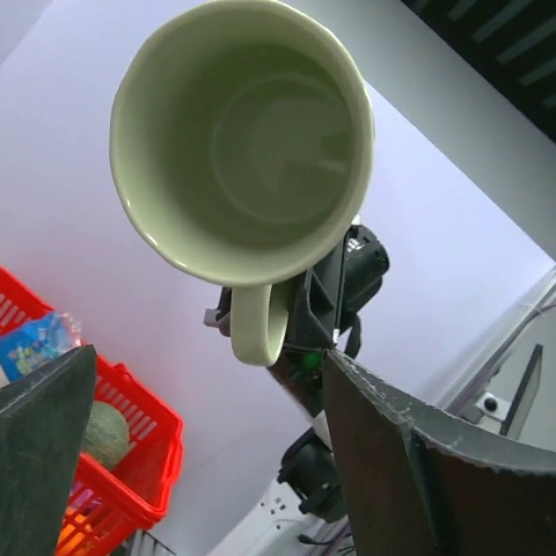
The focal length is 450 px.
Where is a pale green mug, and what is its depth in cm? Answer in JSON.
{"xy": [241, 145], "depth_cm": 21.9}
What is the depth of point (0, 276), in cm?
77.9
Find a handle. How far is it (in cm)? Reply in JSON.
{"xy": [260, 307], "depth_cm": 17.1}
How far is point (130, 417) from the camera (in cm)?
81.4
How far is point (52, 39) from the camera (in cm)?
80.5
